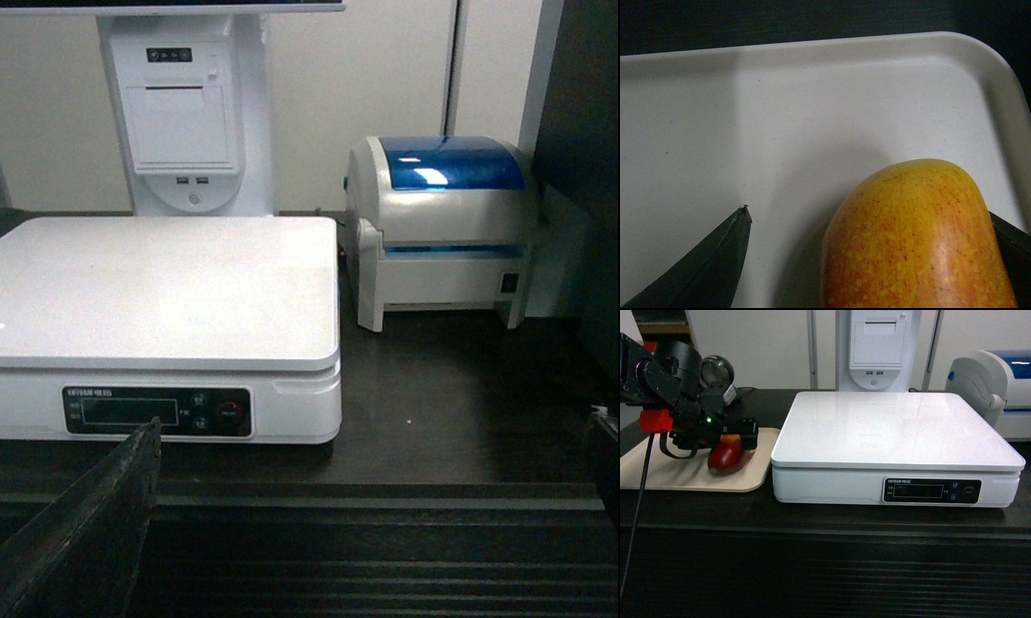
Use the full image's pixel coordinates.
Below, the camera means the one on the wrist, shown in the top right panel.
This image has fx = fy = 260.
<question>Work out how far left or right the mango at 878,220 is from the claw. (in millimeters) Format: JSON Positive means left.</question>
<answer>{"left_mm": -3}</answer>
